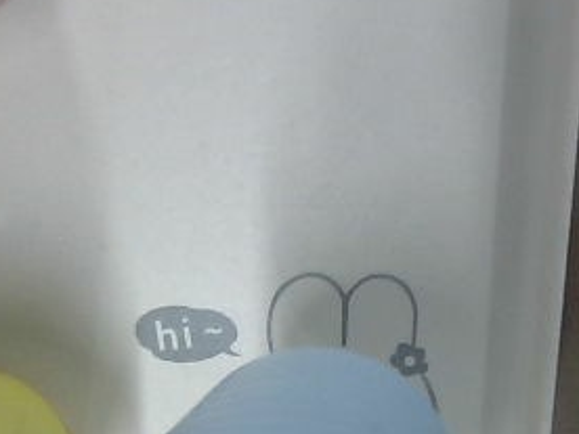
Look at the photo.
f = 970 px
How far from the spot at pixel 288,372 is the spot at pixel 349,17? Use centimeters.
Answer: 11.0 centimetres
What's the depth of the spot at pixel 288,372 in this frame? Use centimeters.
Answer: 19.1 centimetres
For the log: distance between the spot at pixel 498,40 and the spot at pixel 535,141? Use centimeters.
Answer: 2.8 centimetres
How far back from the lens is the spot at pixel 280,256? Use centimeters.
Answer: 27.2 centimetres
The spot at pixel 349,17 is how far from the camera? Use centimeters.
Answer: 26.2 centimetres
